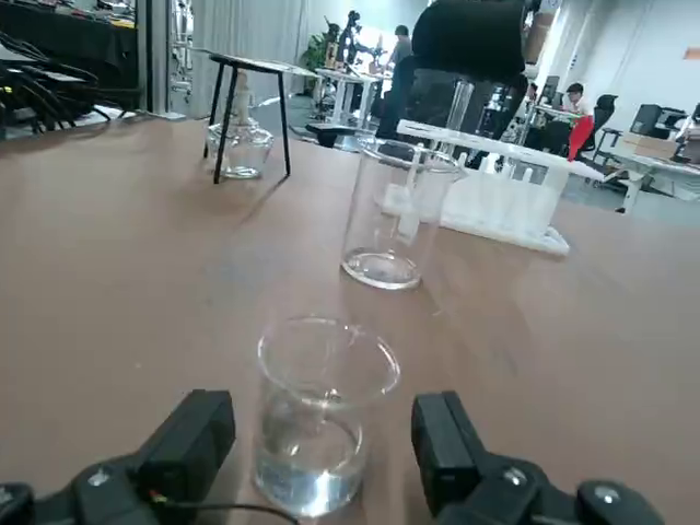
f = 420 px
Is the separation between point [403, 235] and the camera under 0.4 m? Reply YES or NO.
YES
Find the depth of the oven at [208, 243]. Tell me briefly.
I can't tell, because I don't see any oven.
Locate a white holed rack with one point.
[492, 191]
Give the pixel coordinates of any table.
[132, 252]
